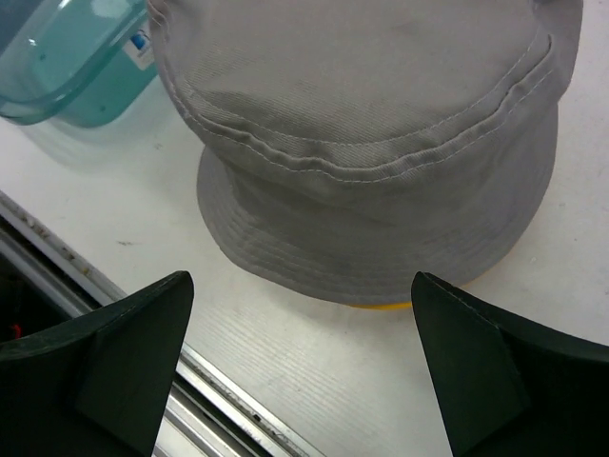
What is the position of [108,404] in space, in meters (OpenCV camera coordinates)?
(-0.045, 0.042, 0.087)

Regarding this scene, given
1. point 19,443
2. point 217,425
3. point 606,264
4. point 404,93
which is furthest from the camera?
point 217,425

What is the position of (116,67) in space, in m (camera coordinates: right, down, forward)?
(-0.178, -0.153, 0.355)

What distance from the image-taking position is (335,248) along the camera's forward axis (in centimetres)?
18.4

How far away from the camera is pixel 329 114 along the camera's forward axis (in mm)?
109

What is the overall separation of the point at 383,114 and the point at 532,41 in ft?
0.165

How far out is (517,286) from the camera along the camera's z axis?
288mm

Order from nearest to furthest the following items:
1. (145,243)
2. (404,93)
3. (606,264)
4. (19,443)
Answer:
1. (19,443)
2. (404,93)
3. (606,264)
4. (145,243)

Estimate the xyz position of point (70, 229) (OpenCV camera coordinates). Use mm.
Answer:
(-244, 3, 392)

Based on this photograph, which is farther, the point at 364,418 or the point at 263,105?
the point at 364,418

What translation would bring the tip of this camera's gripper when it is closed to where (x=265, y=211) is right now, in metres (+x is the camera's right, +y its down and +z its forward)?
(-0.015, -0.026, 0.032)

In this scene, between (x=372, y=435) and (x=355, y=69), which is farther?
(x=372, y=435)

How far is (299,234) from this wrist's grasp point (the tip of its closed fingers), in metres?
0.036

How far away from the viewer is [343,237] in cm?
16.9

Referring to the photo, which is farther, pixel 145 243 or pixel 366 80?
pixel 145 243

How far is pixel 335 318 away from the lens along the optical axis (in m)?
0.312

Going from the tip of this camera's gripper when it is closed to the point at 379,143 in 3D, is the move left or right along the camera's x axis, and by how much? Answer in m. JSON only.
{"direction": "right", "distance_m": 0.025}

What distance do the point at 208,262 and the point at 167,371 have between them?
0.230m

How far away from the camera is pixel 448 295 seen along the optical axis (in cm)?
11.2

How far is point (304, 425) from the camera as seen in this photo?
29.7 cm

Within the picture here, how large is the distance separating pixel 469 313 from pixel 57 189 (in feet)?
1.465

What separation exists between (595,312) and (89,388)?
325 mm

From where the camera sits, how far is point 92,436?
81 millimetres

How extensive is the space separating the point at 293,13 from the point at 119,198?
336 mm

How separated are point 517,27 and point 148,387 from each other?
15.0 centimetres

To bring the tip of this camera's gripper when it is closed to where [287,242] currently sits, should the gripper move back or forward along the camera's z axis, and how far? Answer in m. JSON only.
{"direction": "forward", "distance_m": 0.050}

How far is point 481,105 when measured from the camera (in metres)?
0.108
